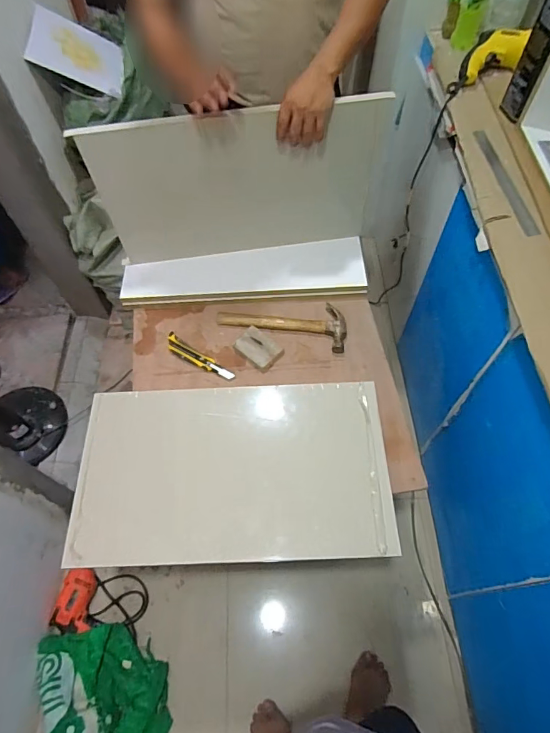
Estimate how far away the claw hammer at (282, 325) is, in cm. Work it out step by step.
Edges: (219, 314), (344, 346)
Physical span across the line of sight ≈ 32.9 cm
Apparent span = √((344 − 219)² + (346 − 314)²) = 129 px
Focal length ≈ 440 px
Depth = focal length × physical span / apparent span = 440 × 32.9 / 129 = 112.2 cm
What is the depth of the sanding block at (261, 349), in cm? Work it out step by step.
Edges: (242, 333), (276, 362)
Physical span across the line of sight ≈ 10.7 cm
Apparent span = √((276 − 242)² + (362 − 333)²) = 45 px
Depth = focal length × physical span / apparent span = 440 × 10.7 / 45 = 104.6 cm
